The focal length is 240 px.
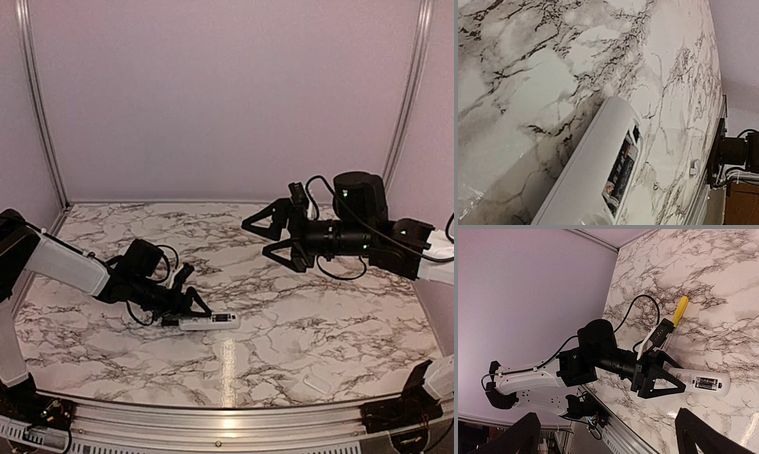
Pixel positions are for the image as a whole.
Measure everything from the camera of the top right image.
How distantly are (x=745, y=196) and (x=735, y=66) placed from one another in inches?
81.77

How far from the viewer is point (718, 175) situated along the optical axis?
503 millimetres

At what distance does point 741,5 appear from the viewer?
1.717 ft

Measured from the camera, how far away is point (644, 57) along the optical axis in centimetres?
20.0

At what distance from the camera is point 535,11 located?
0.105 metres

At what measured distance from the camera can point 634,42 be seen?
7.28 inches

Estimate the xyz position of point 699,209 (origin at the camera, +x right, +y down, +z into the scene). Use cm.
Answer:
(16.9, 17.6, 40.1)

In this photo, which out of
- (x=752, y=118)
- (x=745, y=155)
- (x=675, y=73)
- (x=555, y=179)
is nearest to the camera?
(x=555, y=179)

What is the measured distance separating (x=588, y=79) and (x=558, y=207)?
0.075 metres

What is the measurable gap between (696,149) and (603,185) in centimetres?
28.4

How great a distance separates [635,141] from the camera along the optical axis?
140 mm

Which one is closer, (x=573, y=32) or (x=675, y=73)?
(x=573, y=32)

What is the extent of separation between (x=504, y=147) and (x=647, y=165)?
0.141 m

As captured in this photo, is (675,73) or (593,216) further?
(675,73)

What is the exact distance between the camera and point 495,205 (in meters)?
0.086

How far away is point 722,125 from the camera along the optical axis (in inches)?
21.71

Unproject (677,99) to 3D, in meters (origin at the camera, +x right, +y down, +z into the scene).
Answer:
(0.079, -0.016, 0.272)

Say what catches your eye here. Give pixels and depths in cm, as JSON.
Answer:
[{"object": "batteries", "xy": [620, 173], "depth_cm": 11.9}, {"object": "remote control", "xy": [579, 213], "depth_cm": 8.9}]
